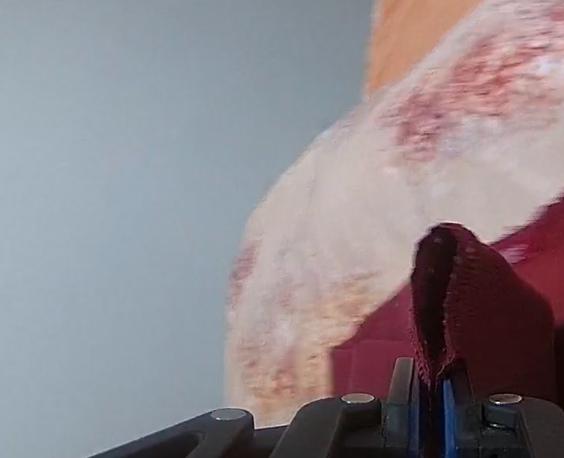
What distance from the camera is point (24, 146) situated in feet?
5.483

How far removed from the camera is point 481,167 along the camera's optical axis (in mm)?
366

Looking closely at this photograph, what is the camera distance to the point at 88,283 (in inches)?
63.21

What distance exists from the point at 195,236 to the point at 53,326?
49.8 cm

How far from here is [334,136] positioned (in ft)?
2.091

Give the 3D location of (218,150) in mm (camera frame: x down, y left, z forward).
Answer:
(-245, 207, 1871)

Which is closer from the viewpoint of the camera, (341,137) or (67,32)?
(341,137)

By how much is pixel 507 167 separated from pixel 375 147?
175 millimetres

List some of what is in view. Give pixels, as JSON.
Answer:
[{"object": "maroon cloth", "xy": [448, 313]}]

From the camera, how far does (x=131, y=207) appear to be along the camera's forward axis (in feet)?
5.639

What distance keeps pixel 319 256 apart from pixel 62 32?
63.96 inches

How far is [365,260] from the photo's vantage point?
20.02 inches

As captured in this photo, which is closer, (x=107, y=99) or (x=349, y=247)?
(x=349, y=247)

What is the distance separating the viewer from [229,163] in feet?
6.122

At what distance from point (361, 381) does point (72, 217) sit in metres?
1.375

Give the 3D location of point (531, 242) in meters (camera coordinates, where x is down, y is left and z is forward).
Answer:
(0.008, -0.141, 0.317)

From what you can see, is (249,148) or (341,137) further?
(249,148)

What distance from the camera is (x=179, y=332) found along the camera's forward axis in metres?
1.642
